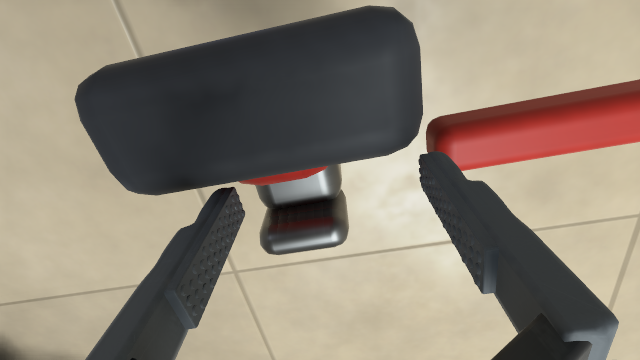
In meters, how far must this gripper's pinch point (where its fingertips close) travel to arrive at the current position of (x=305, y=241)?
0.038

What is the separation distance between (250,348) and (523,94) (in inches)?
23.84

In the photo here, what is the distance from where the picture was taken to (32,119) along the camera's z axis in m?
0.379

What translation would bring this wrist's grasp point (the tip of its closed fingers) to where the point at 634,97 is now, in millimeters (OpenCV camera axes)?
(158, -45, 21)

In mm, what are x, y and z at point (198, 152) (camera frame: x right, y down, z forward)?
(-41, -9, 102)

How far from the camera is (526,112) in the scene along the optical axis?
164 millimetres

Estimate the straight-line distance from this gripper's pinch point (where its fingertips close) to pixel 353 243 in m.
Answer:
0.341

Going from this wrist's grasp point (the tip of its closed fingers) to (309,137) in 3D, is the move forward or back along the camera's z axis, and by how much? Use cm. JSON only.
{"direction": "back", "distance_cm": 3.6}

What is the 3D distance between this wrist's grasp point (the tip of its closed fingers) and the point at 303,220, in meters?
0.033

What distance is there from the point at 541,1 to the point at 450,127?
0.260 m

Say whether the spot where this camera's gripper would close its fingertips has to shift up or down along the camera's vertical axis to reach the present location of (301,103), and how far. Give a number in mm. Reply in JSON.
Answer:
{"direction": "up", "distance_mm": 26}

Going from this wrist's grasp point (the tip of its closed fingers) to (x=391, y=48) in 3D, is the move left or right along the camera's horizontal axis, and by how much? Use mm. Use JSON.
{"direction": "right", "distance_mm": 17}

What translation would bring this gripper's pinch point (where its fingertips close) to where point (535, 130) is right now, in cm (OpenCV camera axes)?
(11.1, -2.9, 2.6)

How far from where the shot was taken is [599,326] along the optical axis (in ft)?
0.171

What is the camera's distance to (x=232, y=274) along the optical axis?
493 millimetres

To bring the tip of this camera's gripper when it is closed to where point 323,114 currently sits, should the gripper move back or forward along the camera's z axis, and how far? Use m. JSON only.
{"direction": "back", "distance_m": 0.040}

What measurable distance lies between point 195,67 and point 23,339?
79.8cm

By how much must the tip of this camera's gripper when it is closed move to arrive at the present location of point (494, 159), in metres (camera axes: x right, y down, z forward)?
(0.094, -0.014, 0.034)

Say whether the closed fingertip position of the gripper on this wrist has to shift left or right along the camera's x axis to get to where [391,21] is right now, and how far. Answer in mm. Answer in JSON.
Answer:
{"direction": "right", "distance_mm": 17}

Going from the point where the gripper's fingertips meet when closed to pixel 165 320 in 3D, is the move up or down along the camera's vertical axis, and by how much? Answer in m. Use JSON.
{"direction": "down", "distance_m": 0.035}
